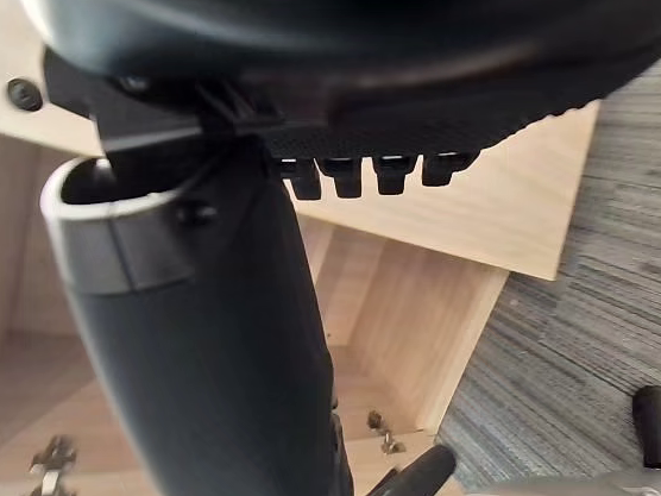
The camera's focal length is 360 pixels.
the spot at pixel <256, 261> depth estimate (millimetres): 61
the spot at pixel <310, 453> observed depth (millimetres): 76
the spot at pixel <197, 471> observed depth (millimetres): 64
the spot at pixel <428, 477> distance from lens (millimetres): 203
the spot at pixel <250, 481> z distance from camera (millimetres): 67
distance from camera to the spot at pixel <493, 290> (millimetres): 751
dist the spot at pixel <310, 453> to the spot at pixel <493, 290> (millimetres): 765
camera depth of the spot at pixel <543, 353> (millimetres): 662
